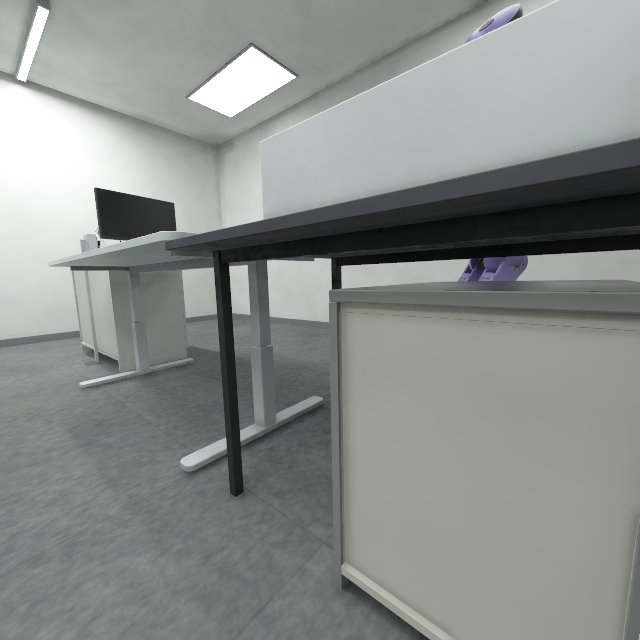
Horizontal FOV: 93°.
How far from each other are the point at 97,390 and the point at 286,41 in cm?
318.1

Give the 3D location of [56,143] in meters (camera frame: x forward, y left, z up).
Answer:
(3.306, 2.871, 1.923)

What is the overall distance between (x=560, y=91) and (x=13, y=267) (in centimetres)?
442.3

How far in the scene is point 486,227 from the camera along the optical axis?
1.285 ft

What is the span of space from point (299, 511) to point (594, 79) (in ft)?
3.126

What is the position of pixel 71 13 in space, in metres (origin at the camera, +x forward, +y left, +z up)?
(2.354, 1.928, 2.378)

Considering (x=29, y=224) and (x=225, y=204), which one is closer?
(x=29, y=224)

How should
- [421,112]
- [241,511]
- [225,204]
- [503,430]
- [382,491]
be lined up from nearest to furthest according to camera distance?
[421,112] → [503,430] → [382,491] → [241,511] → [225,204]

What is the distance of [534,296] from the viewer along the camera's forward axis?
34.5 cm

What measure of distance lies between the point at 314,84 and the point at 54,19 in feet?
7.331

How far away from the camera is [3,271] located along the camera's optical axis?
10.062 feet

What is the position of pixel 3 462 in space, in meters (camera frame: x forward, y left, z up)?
(1.077, 1.123, -0.506)

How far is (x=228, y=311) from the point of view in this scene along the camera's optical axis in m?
0.812

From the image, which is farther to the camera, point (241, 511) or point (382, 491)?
point (241, 511)

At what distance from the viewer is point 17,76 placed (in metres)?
2.975

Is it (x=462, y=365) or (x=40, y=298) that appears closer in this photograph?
(x=462, y=365)

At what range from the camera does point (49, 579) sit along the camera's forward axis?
0.645 metres

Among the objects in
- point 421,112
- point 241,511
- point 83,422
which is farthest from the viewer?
point 83,422

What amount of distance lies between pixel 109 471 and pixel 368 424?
97.6 cm

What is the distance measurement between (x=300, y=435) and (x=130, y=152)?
4363 mm

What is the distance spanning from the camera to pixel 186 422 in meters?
1.347

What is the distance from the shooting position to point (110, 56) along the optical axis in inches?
110.66

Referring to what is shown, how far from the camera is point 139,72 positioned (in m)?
3.035
